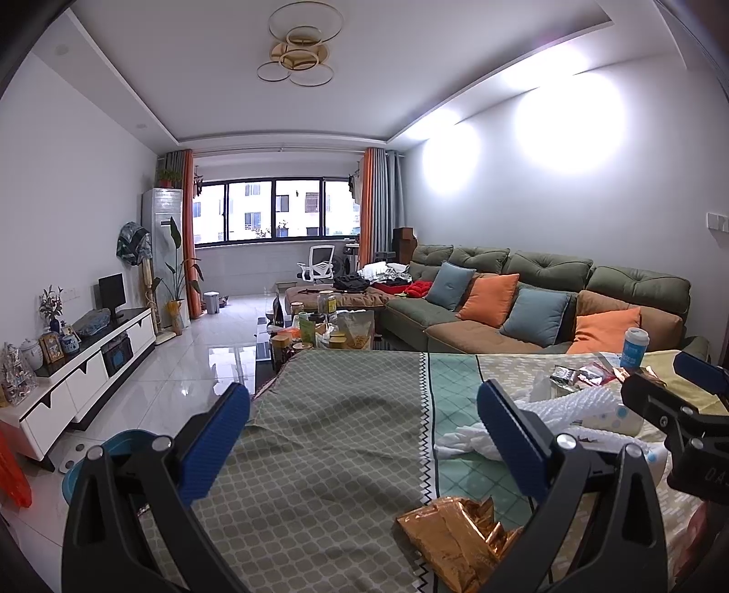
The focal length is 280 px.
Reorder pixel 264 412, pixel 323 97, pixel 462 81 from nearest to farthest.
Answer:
1. pixel 264 412
2. pixel 462 81
3. pixel 323 97

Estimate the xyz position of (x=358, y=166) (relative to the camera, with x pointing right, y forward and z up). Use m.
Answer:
(-0.130, 4.485, 2.384)

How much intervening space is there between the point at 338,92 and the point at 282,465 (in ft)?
9.07

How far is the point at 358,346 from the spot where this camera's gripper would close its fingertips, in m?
1.08

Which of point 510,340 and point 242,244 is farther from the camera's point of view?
point 242,244

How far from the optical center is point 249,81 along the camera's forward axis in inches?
63.78

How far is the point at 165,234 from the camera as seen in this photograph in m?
2.50

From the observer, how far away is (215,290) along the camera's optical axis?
13.587 feet

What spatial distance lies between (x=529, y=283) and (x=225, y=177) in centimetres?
464.3

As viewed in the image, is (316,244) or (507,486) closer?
(507,486)

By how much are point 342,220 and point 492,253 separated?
11.039 feet

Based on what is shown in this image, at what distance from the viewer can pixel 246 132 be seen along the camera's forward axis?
2.69m

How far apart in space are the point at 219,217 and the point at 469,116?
13.469 ft

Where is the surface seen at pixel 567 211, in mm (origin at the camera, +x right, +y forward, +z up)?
(1404, 1514, 642)

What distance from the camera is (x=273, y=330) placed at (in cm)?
147.8

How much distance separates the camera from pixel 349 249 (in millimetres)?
4626

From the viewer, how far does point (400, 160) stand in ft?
12.00

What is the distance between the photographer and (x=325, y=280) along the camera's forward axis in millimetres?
4027

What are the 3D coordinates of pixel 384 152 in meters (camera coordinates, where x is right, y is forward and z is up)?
(0.259, 3.530, 2.116)

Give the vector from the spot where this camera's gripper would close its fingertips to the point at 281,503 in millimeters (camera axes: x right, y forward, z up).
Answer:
(-65, 38, -118)

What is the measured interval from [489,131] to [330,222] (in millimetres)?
3288

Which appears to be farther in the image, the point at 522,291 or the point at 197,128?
the point at 197,128

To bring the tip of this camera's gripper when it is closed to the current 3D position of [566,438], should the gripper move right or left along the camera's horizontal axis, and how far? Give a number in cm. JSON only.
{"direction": "right", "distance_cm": 5.8}

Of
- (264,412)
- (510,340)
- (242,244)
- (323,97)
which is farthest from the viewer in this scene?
(242,244)

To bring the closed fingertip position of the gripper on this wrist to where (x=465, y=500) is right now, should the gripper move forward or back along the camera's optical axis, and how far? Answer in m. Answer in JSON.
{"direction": "forward", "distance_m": 0.030}

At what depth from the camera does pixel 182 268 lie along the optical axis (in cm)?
278.7

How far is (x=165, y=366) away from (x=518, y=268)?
2807 mm
